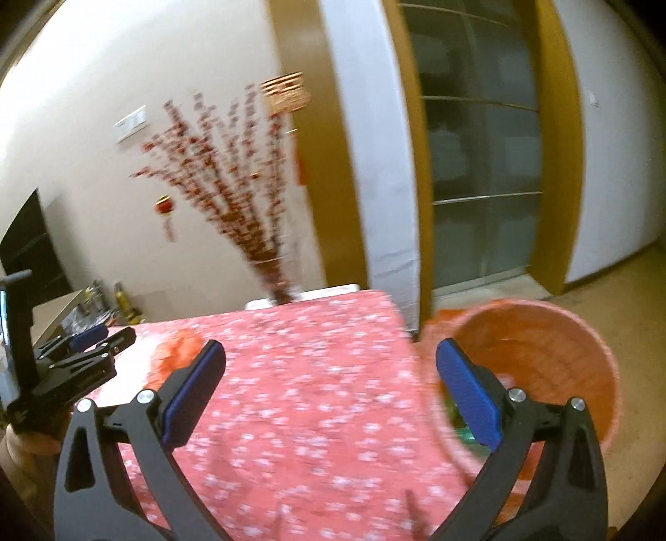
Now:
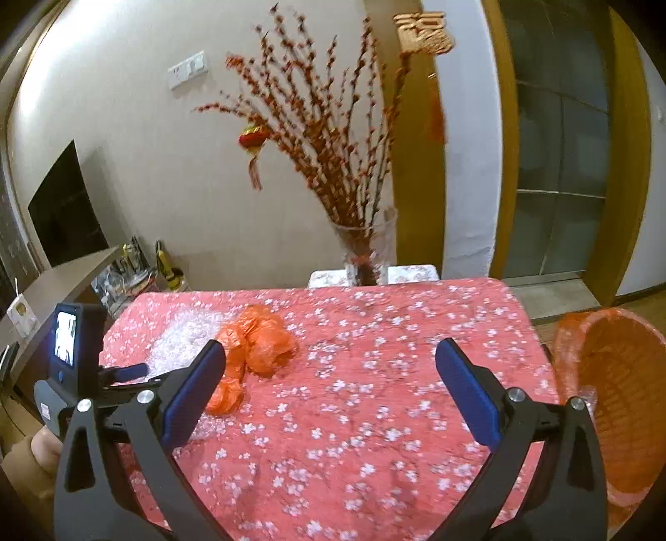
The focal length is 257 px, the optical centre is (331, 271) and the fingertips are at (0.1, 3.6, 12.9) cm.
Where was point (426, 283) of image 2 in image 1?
[313, 300]
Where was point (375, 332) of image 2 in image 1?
[264, 342]
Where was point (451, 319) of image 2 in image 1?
[326, 327]
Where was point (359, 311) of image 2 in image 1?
[257, 327]
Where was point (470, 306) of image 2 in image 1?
[346, 315]
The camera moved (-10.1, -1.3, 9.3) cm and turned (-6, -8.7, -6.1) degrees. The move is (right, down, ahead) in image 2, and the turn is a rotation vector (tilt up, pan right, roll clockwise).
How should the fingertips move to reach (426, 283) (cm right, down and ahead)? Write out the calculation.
Match in image 1: (313, 300)
Lens distortion: too large to triangulate
Depth ≈ 34.4 cm
Right of the camera ≈ 13.4 cm
Down from the camera ≈ 1.6 cm
From the fingertips = (right, down, depth) - fingertips = (13.4, 1.6, 34.4) - (0.1, 3.6, 12.9) = (13.3, -2.0, 21.5) cm
Between the fingers? no
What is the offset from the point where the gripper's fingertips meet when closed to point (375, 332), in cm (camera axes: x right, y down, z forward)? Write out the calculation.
Match in image 1: (264, 342)
Lens distortion: too large to triangulate
Depth ≈ 28.5 cm
Right of the camera ≈ 5.0 cm
Down from the camera ≈ 7.0 cm
From the fingertips = (right, down, depth) - fingertips = (5.0, 7.0, 28.5) - (0.1, 3.6, 12.9) = (4.9, 3.4, 15.6) cm
Between the fingers? no
